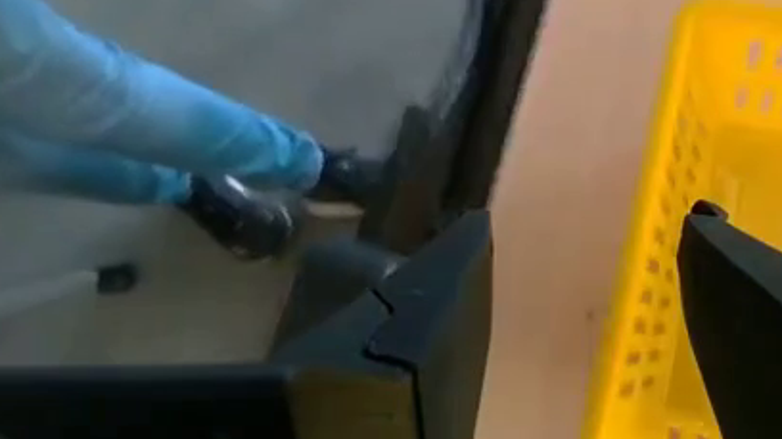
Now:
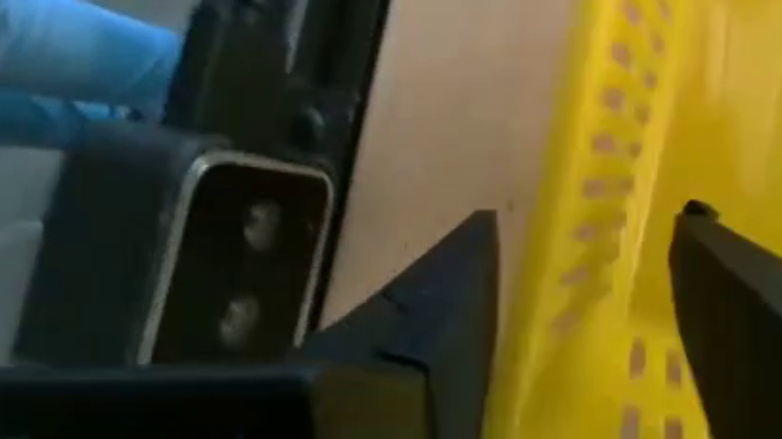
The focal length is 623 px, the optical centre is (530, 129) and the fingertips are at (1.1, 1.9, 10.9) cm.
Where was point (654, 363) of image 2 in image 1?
out of view
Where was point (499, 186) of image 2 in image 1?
[580, 301]
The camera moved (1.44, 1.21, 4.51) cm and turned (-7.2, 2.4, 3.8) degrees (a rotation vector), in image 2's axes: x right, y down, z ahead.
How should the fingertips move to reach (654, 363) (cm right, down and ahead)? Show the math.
Match in image 1: out of view, so can't triangulate
Depth by eye ~ 12.8 cm
Right of the camera = (x - centre x) * depth / focal length = (654 - 530) * 12.8 / 623 = 2.5 cm
Down from the camera = (y - centre y) * depth / focal length = (363 - 129) * 12.8 / 623 = 4.8 cm
Offset = (right, down, depth) - fingertips = (2.5, 4.8, 12.8) - (1.1, 1.9, 10.9) = (1.4, 2.9, 1.9) cm
Would closing now pinch that exact spot? no
